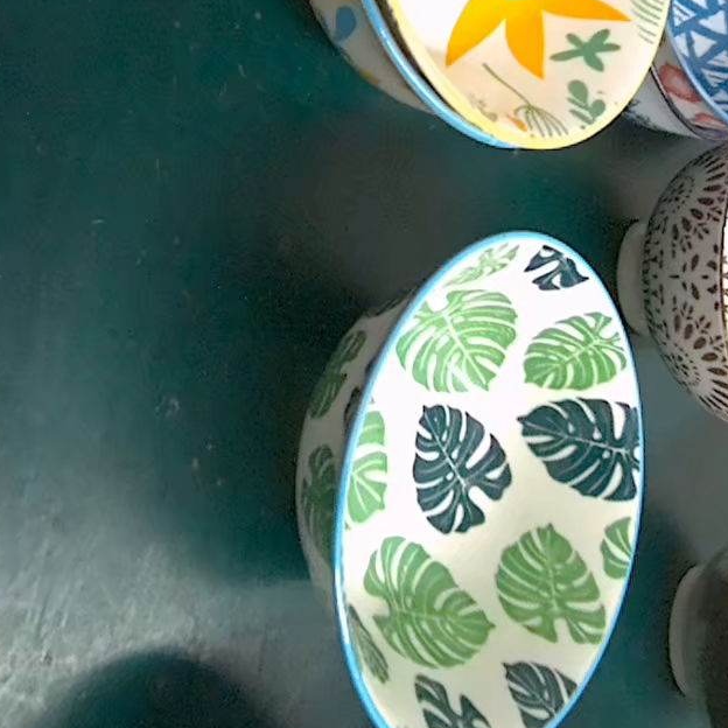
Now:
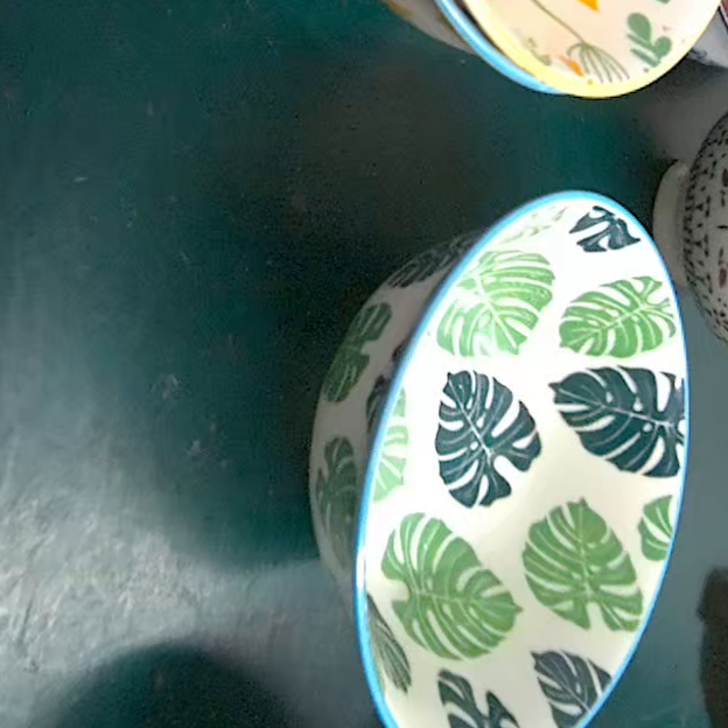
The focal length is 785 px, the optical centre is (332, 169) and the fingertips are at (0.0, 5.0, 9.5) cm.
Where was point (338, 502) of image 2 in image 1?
[320, 502]
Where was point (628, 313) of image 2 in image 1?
[583, 347]
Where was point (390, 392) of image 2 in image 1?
[362, 400]
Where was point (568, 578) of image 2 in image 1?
[537, 596]
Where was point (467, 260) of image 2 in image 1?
[429, 289]
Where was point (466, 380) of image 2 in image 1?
[440, 414]
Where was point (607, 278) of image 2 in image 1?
[562, 315]
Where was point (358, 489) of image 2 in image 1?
[336, 488]
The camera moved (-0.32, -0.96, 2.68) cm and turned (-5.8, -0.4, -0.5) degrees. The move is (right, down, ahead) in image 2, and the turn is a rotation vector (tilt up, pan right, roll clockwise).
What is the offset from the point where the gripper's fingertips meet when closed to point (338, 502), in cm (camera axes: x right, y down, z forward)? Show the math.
Match in image 1: (320, 502)
Lens distortion: small
Corrected for the turn = (320, 502) rotated by (5.8, 0.4, 0.5) degrees = (323, 412)
Disparity in y = 412 - 502 = -90 px
Pixels from centre = 412 - 169 = 243 px
Depth = (focal length × move down - pixels from centre × move ahead) / disparity = (785 × (-0.96) - 243 × 2.68) / (-90) = (-753.6 - 651.24) / (-90) = -1404.84 / (-90) = 15.6 cm
Right of the camera ≈ 0.1 cm
Down from the camera ≈ 6.2 cm
Offset = (right, down, depth) - fingertips = (0.1, 6.2, 15.6) - (0.0, 5.0, 9.5) = (0.1, 1.2, 6.1) cm
Between the fingers? no
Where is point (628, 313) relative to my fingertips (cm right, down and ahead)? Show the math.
Match in image 1: (583, 347)
Lens distortion: small
Corrected for the turn = (583, 347) rotated by (5.8, 0.4, 0.5) degrees = (583, 268)
Disparity in x = 583 - 628 = -45 px
Pixels from centre = 583 - 332 = 251 px
Depth = (focal length × move right - pixels from centre × move ahead) / disparity = (785 × (-0.32) - 251 × 2.68) / (-45) = (-251.2 - 672.68) / (-45) = -923.88 / (-45) = 20.5 cm
Right of the camera ≈ 7.7 cm
Down from the camera ≈ 3.5 cm
Offset = (right, down, depth) - fingertips = (7.7, 3.5, 20.5) - (0.0, 5.0, 9.5) = (7.7, -1.5, 11.0) cm
Between the fingers? no
